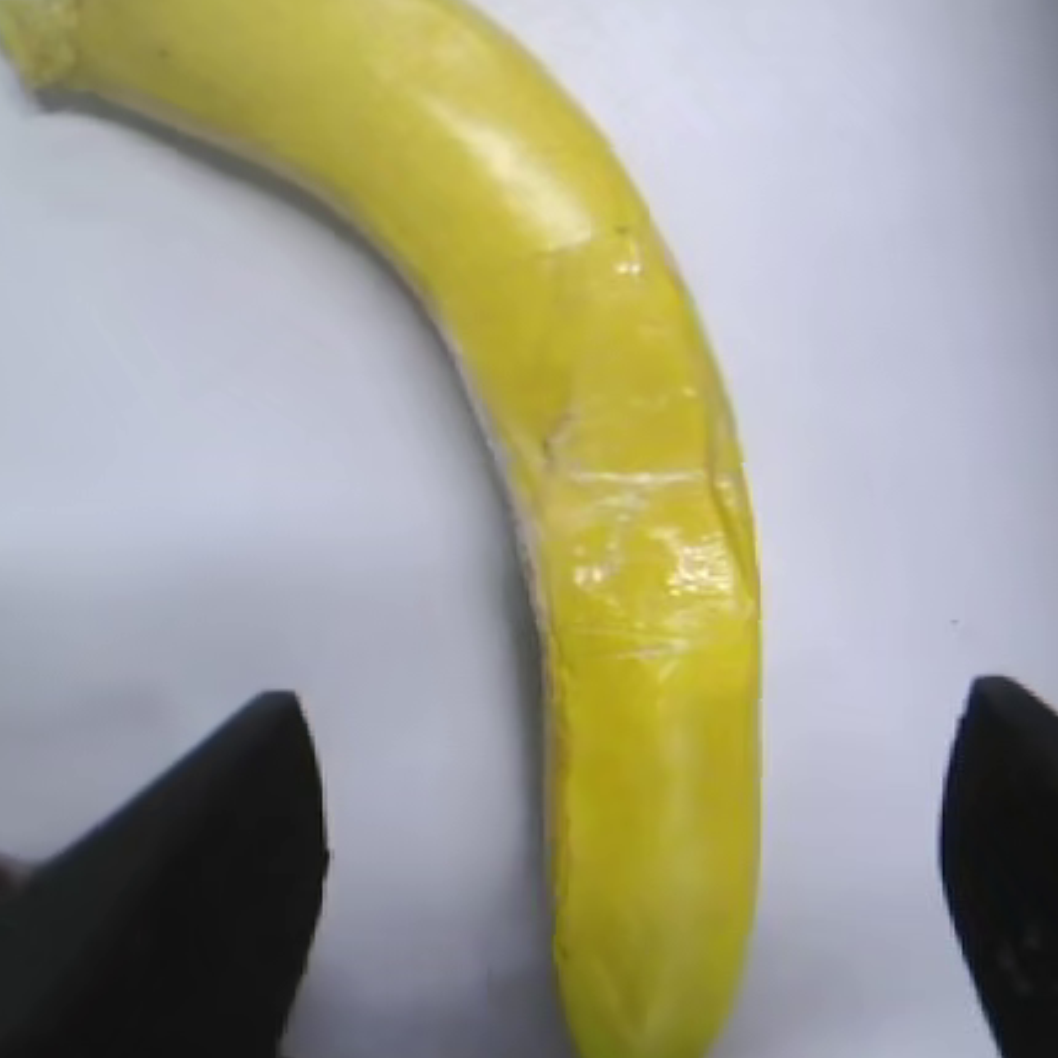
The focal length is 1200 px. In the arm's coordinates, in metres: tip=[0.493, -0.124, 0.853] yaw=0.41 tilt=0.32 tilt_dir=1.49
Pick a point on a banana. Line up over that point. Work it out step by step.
Banana: at (604, 508)
Where the gripper would land: (596, 696)
Offset right in the image ~ 0.002 m
Offset up in the image ~ 0.024 m
Image right, in the arm's axes = (cos(yaw), sin(yaw)) = (cos(0.41), sin(0.41)) = (0.917, 0.399)
Image up, in the arm's axes = (-sin(yaw), cos(yaw)) = (-0.399, 0.917)
Move = offset right * image right + offset up * image up = 0.002 * (0.917, 0.399) + 0.024 * (-0.399, 0.917) = (-0.008, 0.023) m
Target = tip + move = (0.493, -0.124) + (-0.008, 0.023) = (0.485, -0.101) m
Distance to move = sqrt((-0.008)**2 + 0.023**2) = 0.024 m
Lined up before moving (within 0.02 m)? 0.024 >= 0.02, so no
